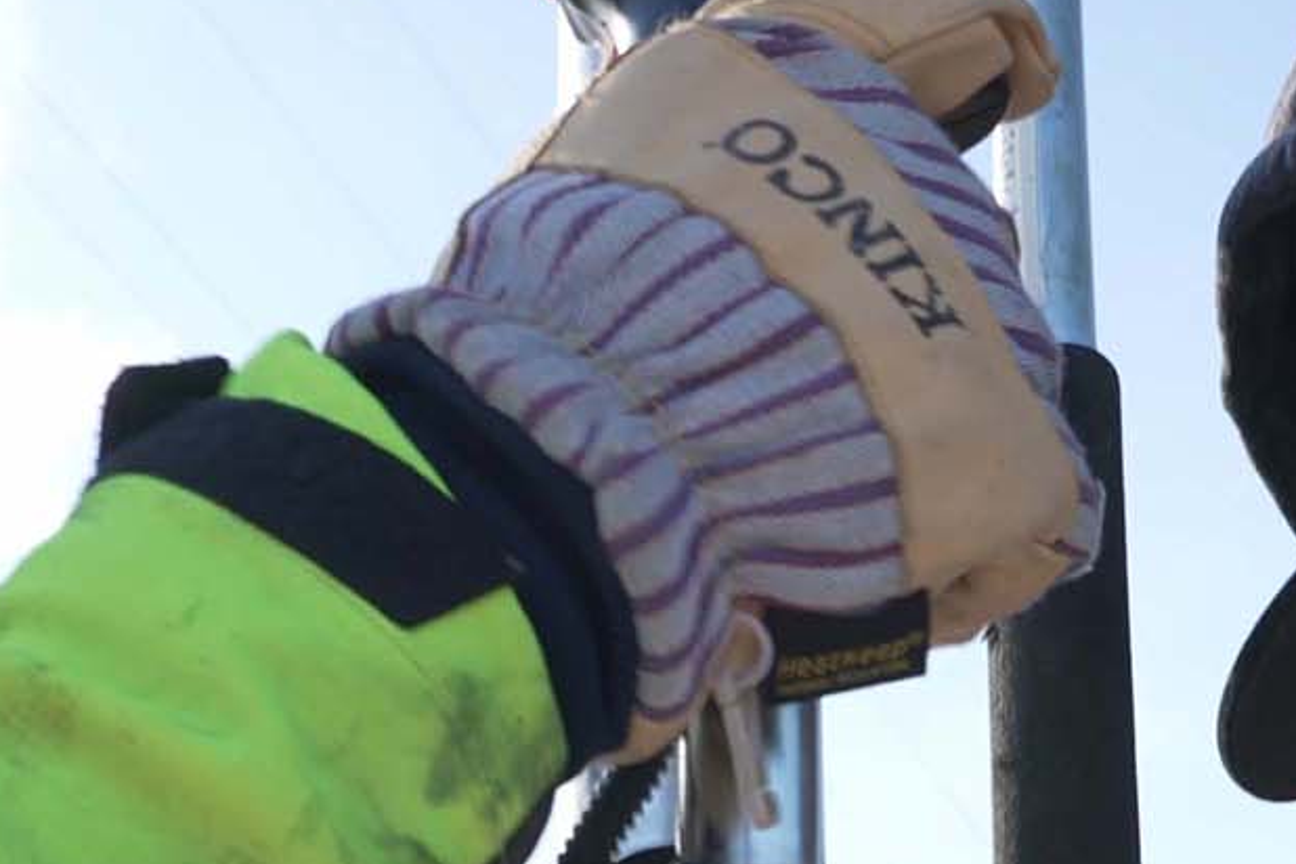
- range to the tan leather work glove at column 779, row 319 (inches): 38.1
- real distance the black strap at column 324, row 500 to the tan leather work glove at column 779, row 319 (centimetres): 12.6
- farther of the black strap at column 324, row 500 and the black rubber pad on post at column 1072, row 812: black rubber pad on post
